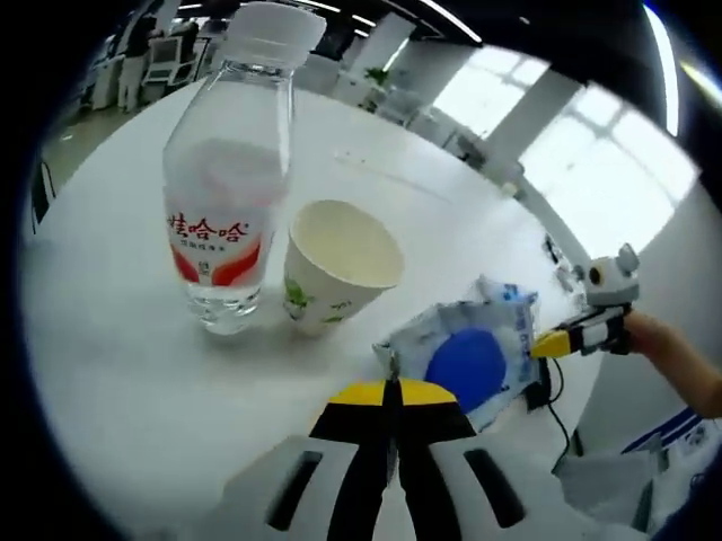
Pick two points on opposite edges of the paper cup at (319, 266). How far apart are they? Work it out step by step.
Actual size ≈ 7.7 cm
Opposite edges: (284, 291), (381, 223)
Size in pixels = sqrt((381 - 284)^2 + (291 - 223)^2) = 118 px
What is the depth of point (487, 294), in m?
0.328
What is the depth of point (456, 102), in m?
2.902
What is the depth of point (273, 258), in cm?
19.2
